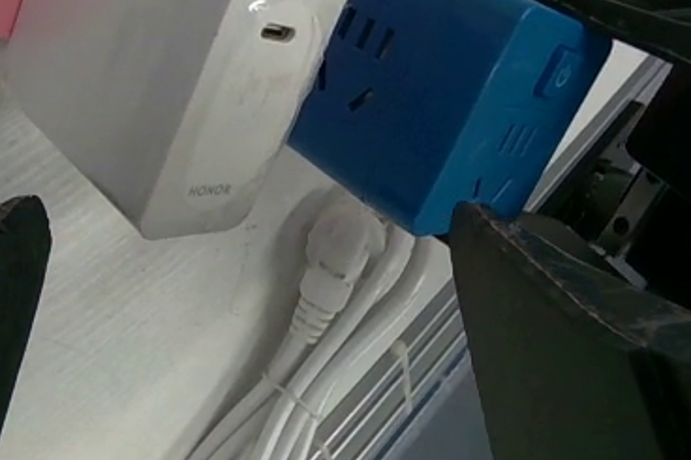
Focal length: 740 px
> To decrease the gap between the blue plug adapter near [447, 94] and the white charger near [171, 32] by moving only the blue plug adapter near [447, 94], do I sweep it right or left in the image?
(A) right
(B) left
B
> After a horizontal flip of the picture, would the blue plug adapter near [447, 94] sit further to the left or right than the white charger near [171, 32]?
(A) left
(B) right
A
